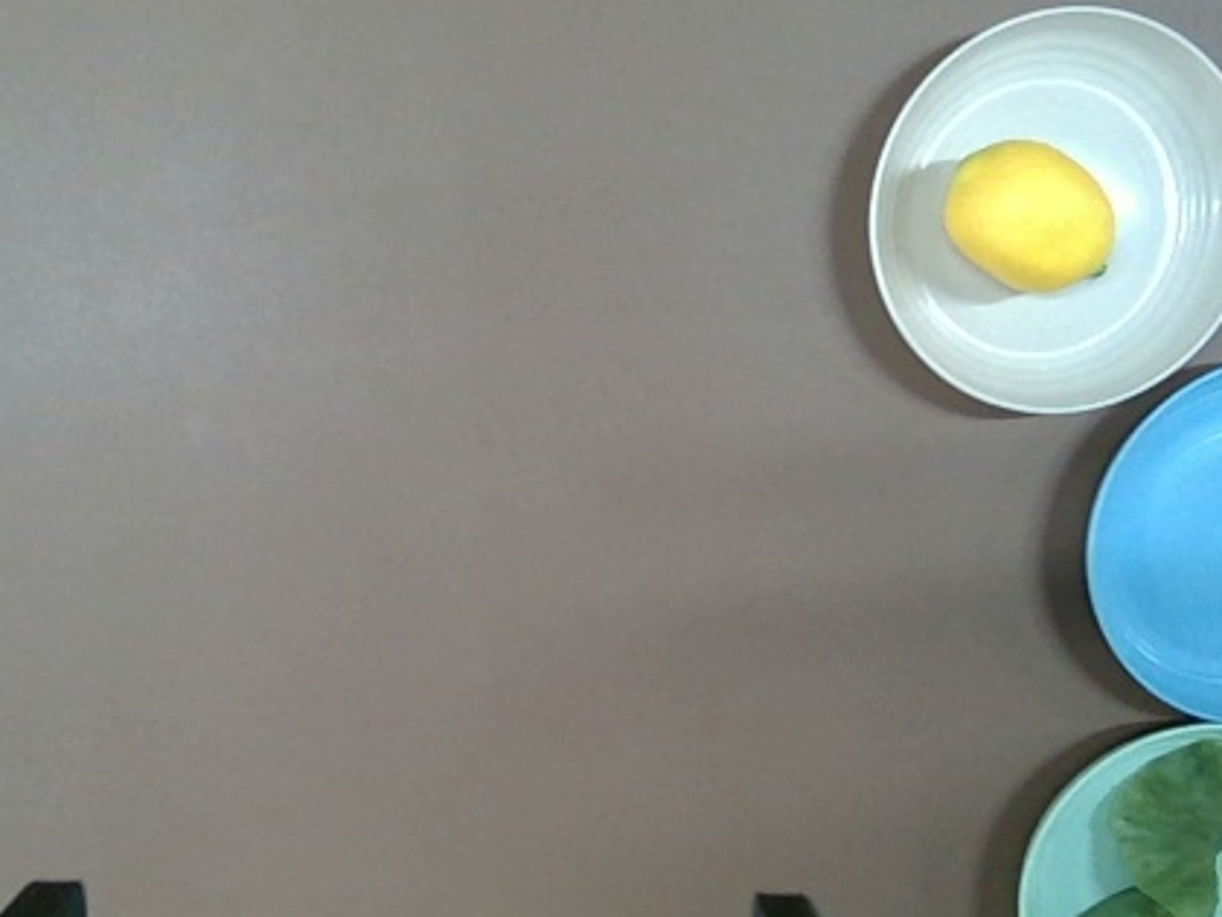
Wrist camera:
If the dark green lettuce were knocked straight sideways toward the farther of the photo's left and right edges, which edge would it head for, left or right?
left
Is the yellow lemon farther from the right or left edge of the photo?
left
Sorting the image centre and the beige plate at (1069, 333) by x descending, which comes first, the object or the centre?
the object
